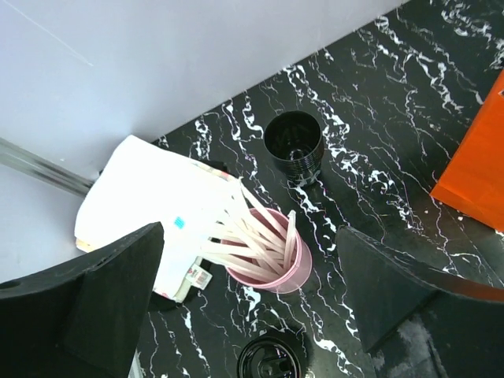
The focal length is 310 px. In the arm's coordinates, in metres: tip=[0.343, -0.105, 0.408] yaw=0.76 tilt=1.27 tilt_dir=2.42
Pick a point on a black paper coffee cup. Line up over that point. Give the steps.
Black paper coffee cup: pixel (293, 135)
Where the gripper would land: (316, 292)
Offset right in the image ≈ -0.016 m
Offset up in the image ≈ 0.250 m
Image right, in the arm's axes = (cos(yaw), sin(yaw)) = (cos(0.76), sin(0.76)) = (0.725, 0.689)
Image up, in the arm's axes = (-sin(yaw), cos(yaw)) = (-0.689, 0.725)
Move = offset right * image right + offset up * image up = -0.016 * (0.725, 0.689) + 0.250 * (-0.689, 0.725) = (-0.184, 0.170) m
Goal = tip + move = (0.343, -0.105) + (-0.184, 0.170) = (0.159, 0.065) m
Distance to move = sqrt((-0.184)^2 + 0.170^2) = 0.251 m
Already lined up (within 0.02 m)? 0.251 >= 0.02, so no
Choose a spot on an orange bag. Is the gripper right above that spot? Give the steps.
Orange bag: pixel (469, 187)
Where the gripper would land: (316, 292)
Offset right in the image ≈ 0.223 m
Offset up in the image ≈ 0.129 m
Image right, in the arm's axes = (cos(yaw), sin(yaw)) = (cos(0.76), sin(0.76)) = (0.725, 0.689)
Image up, in the arm's axes = (-sin(yaw), cos(yaw)) = (-0.689, 0.725)
Move = offset right * image right + offset up * image up = 0.223 * (0.725, 0.689) + 0.129 * (-0.689, 0.725) = (0.073, 0.247) m
Goal = tip + move = (0.343, -0.105) + (0.073, 0.247) = (0.416, 0.142) m
Distance to move = sqrt(0.073^2 + 0.247^2) = 0.258 m
Lined up (within 0.02 m)? 0.258 >= 0.02, so no
